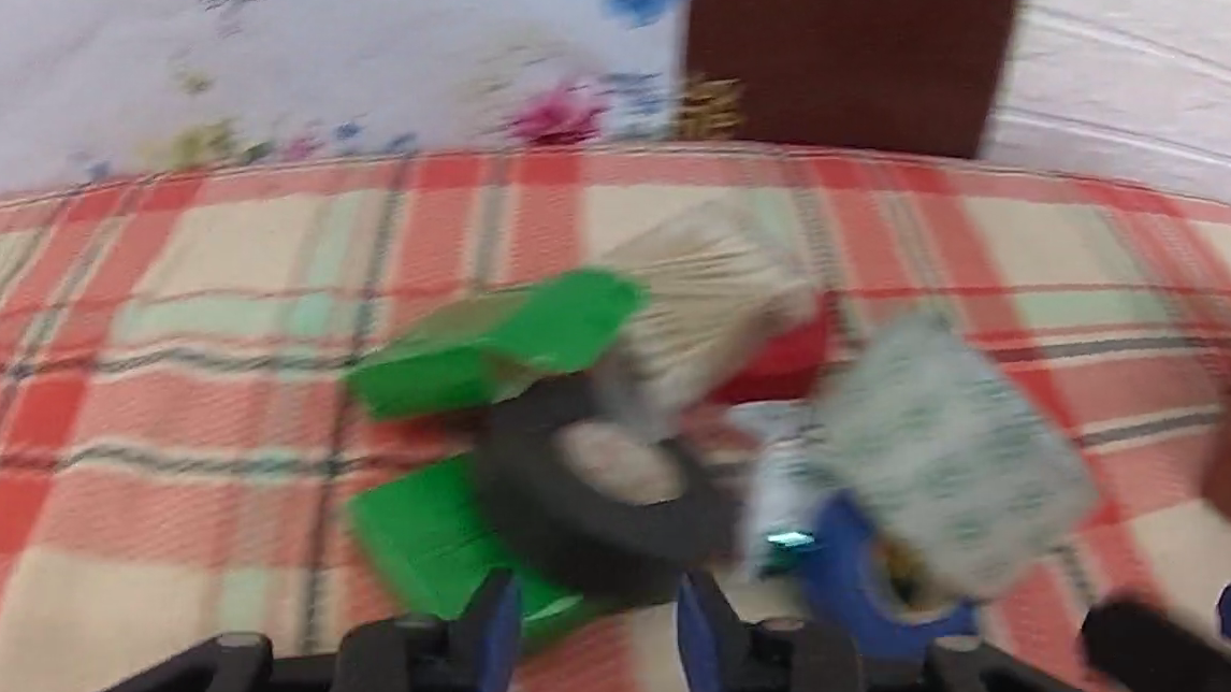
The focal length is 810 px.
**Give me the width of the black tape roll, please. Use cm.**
Looks like 6.4 cm.

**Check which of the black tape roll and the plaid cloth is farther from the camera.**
The farther one is the plaid cloth.

